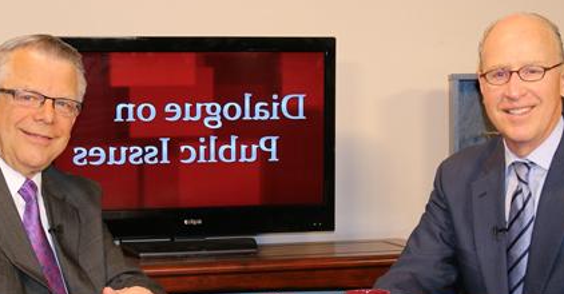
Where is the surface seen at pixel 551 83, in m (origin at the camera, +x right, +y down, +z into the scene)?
(0.63, -0.15, 2.91)

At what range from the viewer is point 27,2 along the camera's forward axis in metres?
4.51

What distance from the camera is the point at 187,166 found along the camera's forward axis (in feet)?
14.9

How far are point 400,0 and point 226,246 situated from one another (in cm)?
124

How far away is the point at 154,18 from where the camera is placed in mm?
4642

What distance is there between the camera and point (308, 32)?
481cm

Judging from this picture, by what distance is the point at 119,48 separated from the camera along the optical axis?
4370 millimetres

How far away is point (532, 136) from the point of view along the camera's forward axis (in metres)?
2.90

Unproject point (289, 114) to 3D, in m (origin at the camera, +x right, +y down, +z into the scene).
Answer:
(0.03, -0.12, 4.57)

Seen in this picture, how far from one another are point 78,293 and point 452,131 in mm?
2291

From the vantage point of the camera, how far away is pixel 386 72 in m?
4.92

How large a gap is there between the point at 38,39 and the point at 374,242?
223 cm

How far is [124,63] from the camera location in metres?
4.40

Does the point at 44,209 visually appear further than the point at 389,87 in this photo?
No

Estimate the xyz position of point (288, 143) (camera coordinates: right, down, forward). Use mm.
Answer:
(22, -12, 4591)

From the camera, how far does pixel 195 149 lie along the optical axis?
4520 mm

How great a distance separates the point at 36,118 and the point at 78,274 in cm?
37

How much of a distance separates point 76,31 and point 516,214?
2.20m

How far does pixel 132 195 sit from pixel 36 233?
1694mm

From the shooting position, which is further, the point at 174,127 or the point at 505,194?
the point at 174,127

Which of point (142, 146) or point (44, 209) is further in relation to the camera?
point (142, 146)
